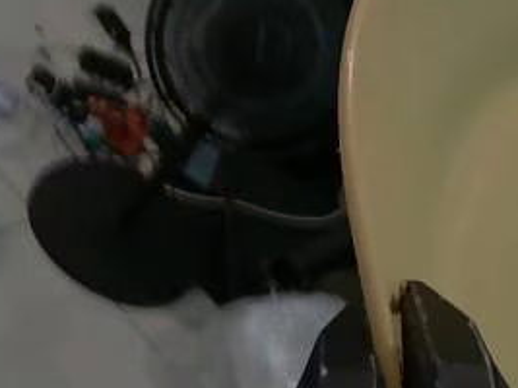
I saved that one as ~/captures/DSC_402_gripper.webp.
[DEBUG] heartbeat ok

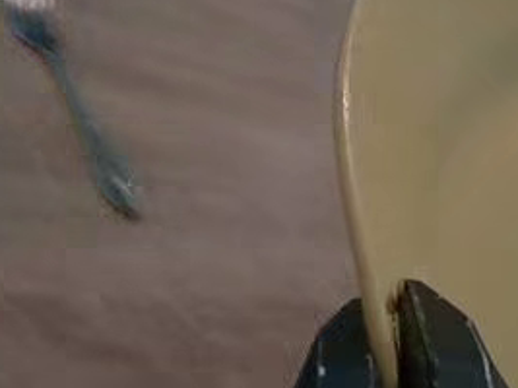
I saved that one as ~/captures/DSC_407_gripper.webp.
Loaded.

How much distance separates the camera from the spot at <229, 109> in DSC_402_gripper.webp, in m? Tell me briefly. It's roughly 1.079m from the lens.
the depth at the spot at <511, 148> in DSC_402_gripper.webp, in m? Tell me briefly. The camera is 0.146m from the spot at <511, 148> in DSC_402_gripper.webp.
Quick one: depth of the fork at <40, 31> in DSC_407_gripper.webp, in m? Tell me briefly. Roughly 0.438m from the viewpoint.
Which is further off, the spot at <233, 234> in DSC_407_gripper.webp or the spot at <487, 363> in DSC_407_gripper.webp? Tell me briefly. The spot at <233, 234> in DSC_407_gripper.webp is the farther one.
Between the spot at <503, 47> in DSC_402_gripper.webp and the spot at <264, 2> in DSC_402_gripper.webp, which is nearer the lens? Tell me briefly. The spot at <503, 47> in DSC_402_gripper.webp is closer to the camera.
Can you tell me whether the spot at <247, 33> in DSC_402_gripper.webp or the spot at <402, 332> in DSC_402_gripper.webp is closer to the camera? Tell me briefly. Looks like the spot at <402, 332> in DSC_402_gripper.webp.
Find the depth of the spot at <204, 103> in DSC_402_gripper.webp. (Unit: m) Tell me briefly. That's 1.083m.
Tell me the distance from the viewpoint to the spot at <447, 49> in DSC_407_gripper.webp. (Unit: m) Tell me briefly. Roughly 0.129m.
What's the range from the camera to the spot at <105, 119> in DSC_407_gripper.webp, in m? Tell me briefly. Maybe 0.402m.
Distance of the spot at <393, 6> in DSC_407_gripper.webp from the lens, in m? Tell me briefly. Depth: 0.117m.
